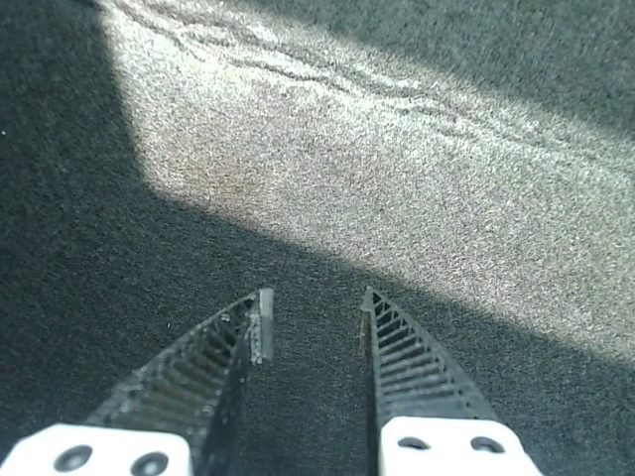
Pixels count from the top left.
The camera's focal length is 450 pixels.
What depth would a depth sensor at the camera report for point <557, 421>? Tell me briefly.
Around 18.6 cm.
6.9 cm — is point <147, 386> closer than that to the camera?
Nope
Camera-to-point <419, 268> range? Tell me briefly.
18.2 cm, roughly.
